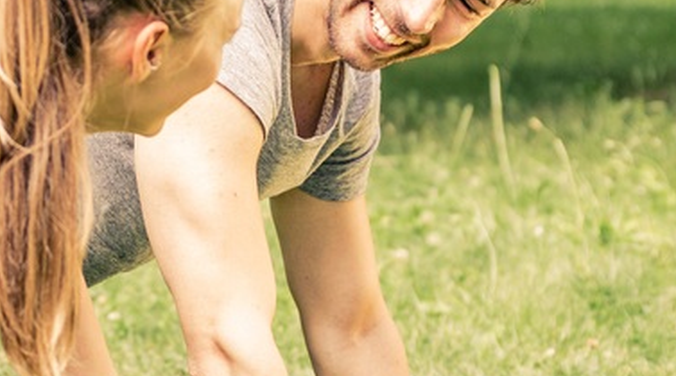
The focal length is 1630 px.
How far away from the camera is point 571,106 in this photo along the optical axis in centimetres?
794

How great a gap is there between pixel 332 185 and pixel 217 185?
549 millimetres

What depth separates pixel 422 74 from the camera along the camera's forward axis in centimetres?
1036

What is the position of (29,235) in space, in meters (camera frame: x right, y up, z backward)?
(-0.35, -0.05, -1.84)

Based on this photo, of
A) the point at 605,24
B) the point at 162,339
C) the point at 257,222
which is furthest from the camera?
the point at 605,24

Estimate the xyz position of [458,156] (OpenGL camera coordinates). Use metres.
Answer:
(0.48, 0.13, -6.59)

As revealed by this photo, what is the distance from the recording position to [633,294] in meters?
4.56

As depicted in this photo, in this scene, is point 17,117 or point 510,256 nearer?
point 17,117

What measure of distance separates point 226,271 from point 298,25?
0.46 m

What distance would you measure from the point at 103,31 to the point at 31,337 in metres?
0.37

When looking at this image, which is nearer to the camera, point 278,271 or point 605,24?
point 278,271

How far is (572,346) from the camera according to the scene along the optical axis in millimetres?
4227

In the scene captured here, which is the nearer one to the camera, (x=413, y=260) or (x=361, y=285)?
(x=361, y=285)

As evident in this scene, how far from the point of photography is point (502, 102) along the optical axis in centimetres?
858

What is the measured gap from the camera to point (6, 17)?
70.1 inches

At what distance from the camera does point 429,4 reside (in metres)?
2.55

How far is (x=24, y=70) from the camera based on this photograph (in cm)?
179

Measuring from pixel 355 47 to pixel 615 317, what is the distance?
6.76 feet

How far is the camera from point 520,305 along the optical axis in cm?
447

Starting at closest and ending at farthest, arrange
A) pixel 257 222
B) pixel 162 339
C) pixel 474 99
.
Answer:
1. pixel 257 222
2. pixel 162 339
3. pixel 474 99

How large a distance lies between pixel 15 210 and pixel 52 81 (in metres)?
0.15

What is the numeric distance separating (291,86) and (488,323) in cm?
178

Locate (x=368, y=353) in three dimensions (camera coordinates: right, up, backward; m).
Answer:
(0.06, -0.31, -3.08)
